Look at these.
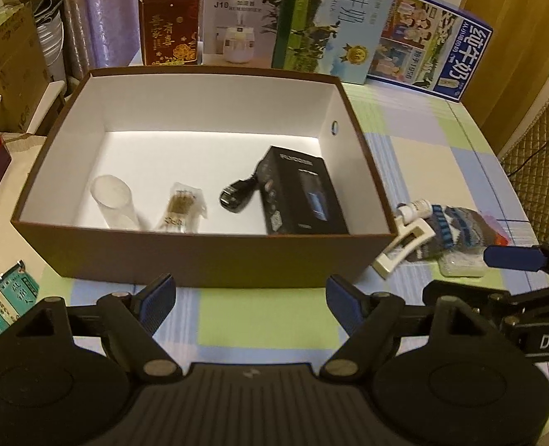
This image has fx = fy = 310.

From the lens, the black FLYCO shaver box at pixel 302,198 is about 326 mm away.
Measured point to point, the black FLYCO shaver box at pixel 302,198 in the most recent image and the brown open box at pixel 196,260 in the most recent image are 132 mm apart.
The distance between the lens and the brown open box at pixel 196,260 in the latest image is 255 mm.
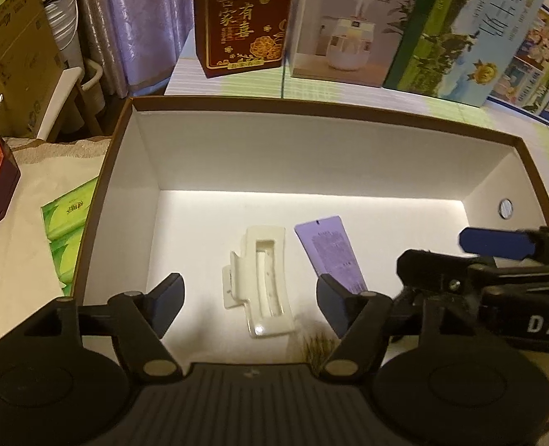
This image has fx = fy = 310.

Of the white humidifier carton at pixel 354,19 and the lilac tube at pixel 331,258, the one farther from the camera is the white humidifier carton.
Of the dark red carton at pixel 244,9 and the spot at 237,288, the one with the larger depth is the dark red carton at pixel 244,9.
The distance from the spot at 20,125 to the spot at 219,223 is 769 mm.
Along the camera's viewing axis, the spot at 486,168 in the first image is 515 mm out.
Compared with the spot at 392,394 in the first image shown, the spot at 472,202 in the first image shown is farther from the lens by 403 mm.
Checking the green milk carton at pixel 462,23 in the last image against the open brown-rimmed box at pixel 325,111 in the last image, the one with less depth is the open brown-rimmed box.
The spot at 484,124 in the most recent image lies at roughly 394 mm from the camera.
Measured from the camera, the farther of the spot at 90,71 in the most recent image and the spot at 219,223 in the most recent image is the spot at 90,71 in the most recent image.
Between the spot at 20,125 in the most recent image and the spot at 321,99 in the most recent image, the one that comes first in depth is the spot at 321,99 in the most recent image.
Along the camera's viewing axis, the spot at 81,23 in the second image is 900 mm out.
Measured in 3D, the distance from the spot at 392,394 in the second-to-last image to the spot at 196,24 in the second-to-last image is 585 mm.
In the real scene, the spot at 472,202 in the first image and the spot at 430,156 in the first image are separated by 114 mm, point to point.
